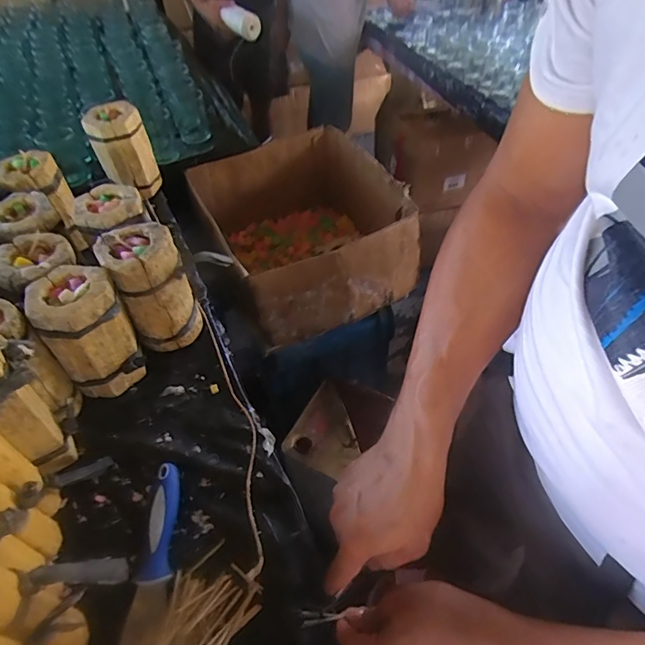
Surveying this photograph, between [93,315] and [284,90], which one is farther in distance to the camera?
[284,90]

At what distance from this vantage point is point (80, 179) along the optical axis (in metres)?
0.930

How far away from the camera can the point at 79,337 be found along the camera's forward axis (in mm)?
524

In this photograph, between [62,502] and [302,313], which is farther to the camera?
[302,313]

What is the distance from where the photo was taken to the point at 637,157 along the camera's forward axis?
0.678 ft

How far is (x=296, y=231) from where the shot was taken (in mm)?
1199

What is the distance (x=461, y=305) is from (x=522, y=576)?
21.58 inches

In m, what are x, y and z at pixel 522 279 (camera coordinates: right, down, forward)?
(0.169, -0.036, 0.393)

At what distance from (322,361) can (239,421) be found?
1.668ft

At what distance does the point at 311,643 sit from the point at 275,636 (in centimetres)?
3.4

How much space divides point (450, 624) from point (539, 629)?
0.065 meters

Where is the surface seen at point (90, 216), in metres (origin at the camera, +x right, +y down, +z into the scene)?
(-0.311, -0.143, 0.624)

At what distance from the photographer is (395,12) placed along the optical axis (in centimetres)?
157.8

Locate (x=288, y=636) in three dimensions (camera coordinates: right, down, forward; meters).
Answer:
(-0.031, 0.287, 0.425)

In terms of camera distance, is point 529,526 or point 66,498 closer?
point 66,498

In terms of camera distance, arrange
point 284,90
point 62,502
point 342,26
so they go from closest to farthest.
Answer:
1. point 62,502
2. point 342,26
3. point 284,90

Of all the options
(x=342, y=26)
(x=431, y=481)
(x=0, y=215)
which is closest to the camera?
(x=431, y=481)

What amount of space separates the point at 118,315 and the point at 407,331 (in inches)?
47.39

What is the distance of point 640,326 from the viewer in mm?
229

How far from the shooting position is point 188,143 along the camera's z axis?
1.051 metres

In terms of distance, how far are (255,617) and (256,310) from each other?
1.670ft

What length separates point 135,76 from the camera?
1074 mm

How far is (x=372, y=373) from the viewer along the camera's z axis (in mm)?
1206
